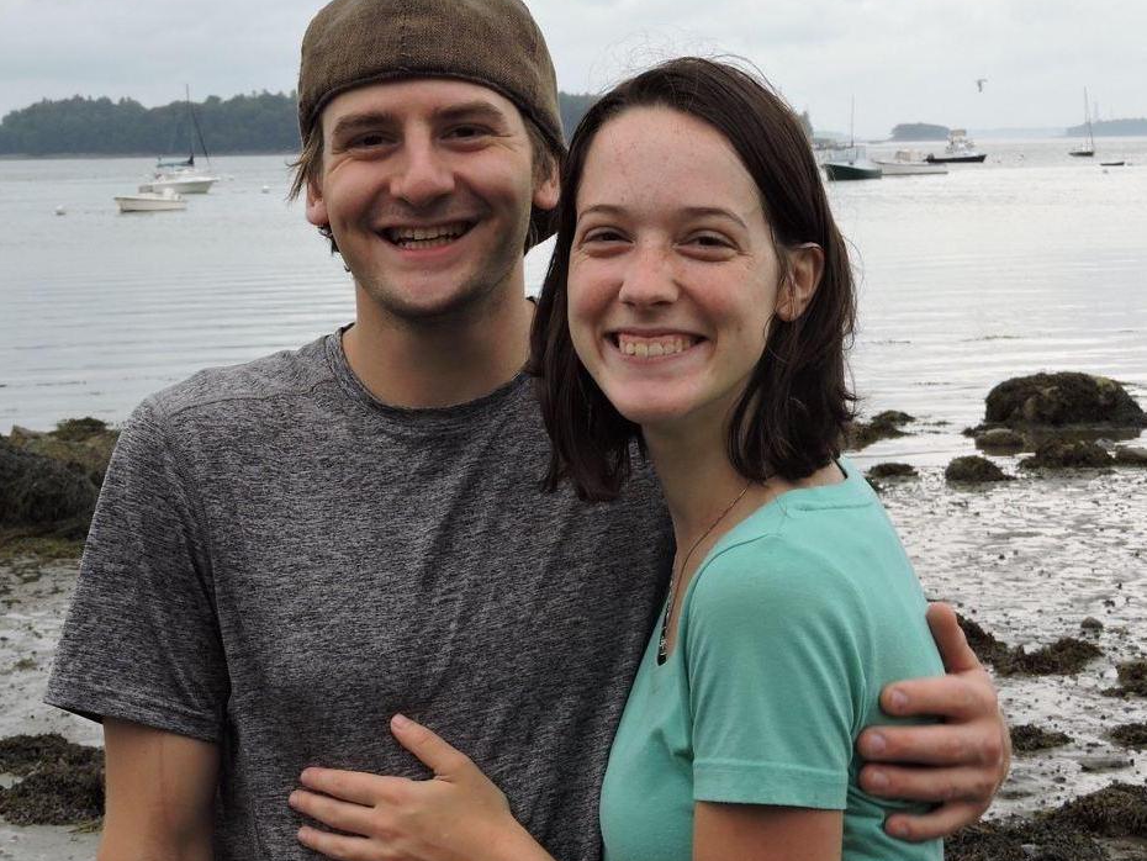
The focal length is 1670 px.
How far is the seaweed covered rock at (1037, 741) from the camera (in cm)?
932.0
